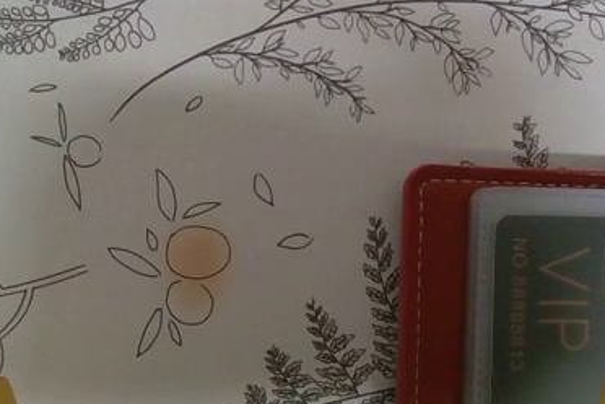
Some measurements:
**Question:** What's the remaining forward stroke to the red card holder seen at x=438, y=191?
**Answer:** 1.6 inches

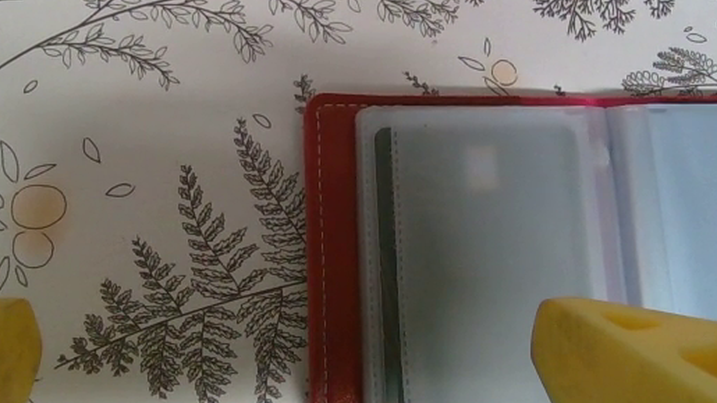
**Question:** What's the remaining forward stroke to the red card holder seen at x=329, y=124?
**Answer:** 2.1 inches

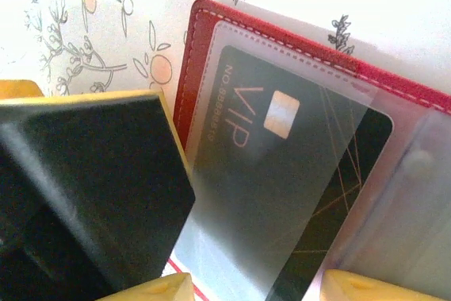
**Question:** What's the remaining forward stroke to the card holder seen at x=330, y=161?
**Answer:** 0.3 inches

